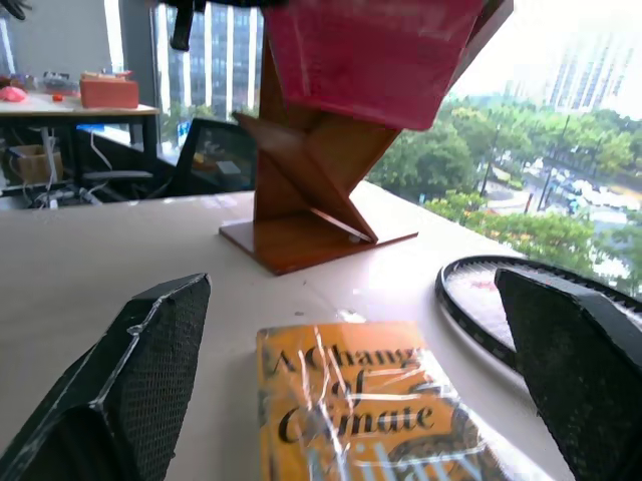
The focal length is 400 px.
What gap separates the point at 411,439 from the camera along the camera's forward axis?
0.815 ft

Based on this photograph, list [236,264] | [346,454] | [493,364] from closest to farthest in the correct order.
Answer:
1. [346,454]
2. [493,364]
3. [236,264]

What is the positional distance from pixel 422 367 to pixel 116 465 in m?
0.284

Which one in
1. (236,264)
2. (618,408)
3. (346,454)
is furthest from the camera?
(236,264)

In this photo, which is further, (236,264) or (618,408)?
(236,264)

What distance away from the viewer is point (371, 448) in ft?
0.790

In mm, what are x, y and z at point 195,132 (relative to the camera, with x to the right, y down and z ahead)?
(-330, -294, 1073)

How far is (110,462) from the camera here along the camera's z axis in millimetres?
61

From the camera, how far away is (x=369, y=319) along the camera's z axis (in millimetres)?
413

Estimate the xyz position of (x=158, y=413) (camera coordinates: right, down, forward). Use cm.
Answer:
(-2.8, 3.1, 7.1)

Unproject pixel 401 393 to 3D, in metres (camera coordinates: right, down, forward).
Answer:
(0.061, 0.110, 0.284)

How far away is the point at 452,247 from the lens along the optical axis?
1.992ft

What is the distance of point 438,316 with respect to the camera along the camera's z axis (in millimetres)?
426

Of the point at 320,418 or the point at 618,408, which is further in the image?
the point at 320,418

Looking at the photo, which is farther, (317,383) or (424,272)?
(424,272)

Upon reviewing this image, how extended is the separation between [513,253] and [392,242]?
0.182 meters

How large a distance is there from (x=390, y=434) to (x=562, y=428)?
0.197 metres

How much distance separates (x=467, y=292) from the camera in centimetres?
46.6

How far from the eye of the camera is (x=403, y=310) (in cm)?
43.3

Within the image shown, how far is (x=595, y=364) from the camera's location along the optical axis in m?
0.067

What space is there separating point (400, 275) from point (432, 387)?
228 mm

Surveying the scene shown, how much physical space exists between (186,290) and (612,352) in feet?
0.268

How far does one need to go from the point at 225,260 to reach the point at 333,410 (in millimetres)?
293
